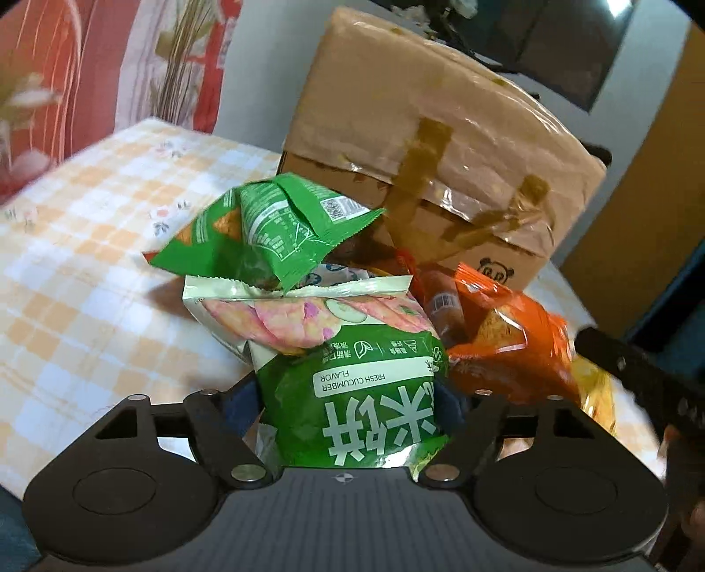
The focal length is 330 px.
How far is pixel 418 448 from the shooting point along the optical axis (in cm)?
11.0

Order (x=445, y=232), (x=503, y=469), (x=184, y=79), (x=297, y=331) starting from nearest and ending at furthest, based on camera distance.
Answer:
(x=503, y=469) → (x=297, y=331) → (x=445, y=232) → (x=184, y=79)

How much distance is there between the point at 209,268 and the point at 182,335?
51mm

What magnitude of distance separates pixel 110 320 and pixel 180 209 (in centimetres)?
15.4

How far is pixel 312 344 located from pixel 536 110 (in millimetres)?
248

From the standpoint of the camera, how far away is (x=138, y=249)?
0.767ft

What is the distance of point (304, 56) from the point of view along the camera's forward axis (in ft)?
3.405

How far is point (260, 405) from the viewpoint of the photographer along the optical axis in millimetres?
121

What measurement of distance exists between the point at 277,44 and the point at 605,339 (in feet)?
4.244

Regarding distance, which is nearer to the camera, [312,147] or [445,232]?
[312,147]

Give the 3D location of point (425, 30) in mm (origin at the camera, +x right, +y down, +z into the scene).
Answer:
(422, -1383, 1240)

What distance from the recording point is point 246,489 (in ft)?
0.181

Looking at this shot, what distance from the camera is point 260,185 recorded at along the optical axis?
0.592 ft

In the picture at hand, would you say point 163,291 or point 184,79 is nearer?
point 163,291

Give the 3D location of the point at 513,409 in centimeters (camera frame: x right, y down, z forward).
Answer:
(5.1, 3.3, 8.6)

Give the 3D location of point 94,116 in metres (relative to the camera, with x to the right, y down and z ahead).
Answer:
(-0.392, -0.286, 0.345)

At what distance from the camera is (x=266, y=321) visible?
128 mm

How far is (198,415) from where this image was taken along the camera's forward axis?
0.266 ft

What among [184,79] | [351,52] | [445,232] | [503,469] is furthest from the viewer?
[184,79]

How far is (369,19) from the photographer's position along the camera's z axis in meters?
0.171

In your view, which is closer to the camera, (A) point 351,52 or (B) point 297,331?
(B) point 297,331

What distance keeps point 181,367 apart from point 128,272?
0.317 feet

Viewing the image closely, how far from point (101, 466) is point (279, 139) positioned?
144.0 centimetres
